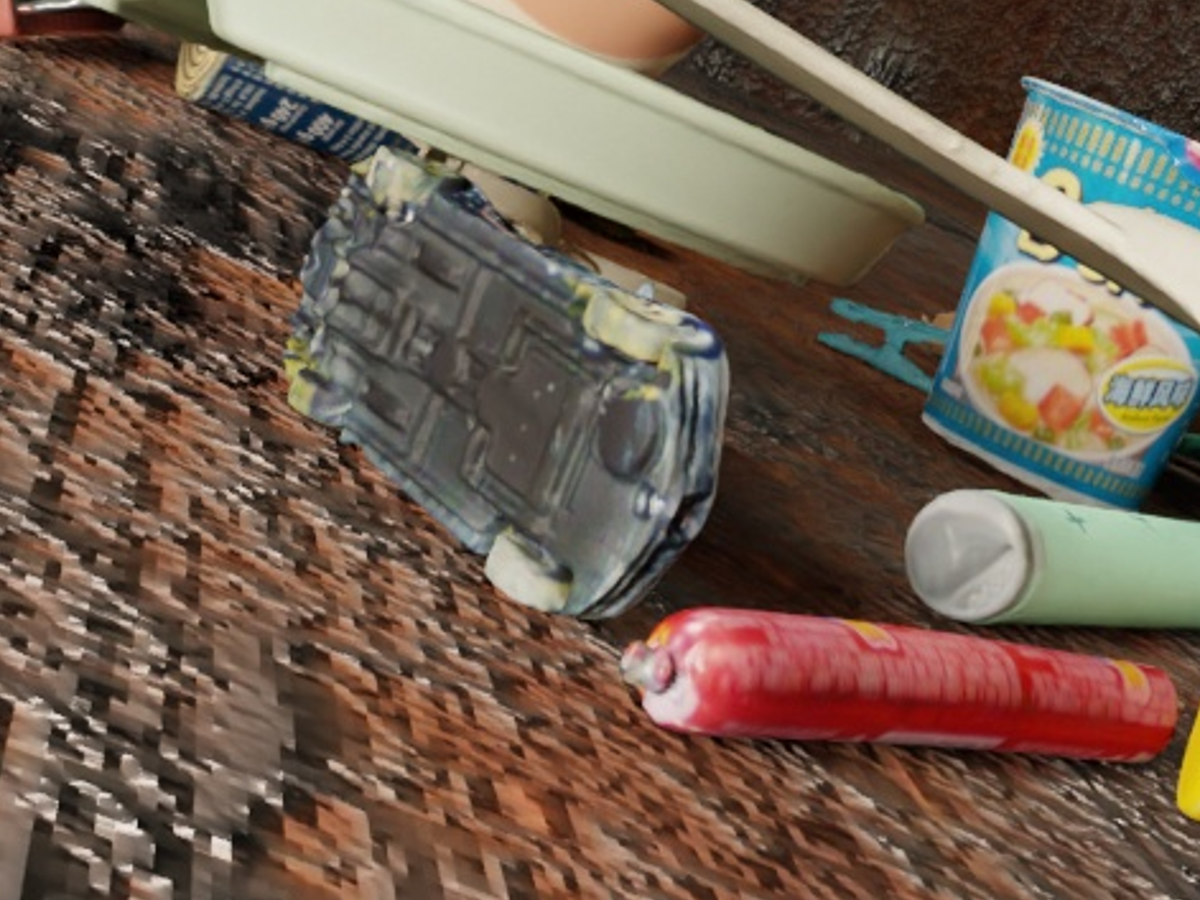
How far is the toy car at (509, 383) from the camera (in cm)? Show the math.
Opposite edges: (300, 269), (705, 517)
True span ~ 7.6 cm
Apparent span = sqrt((705 - 300)**2 + (517 - 269)**2) = 475 px
Focal length ~ 2340 px
Distance = focal length * true span / apparent span = 2340 * 7.6 / 475 = 37.4 cm
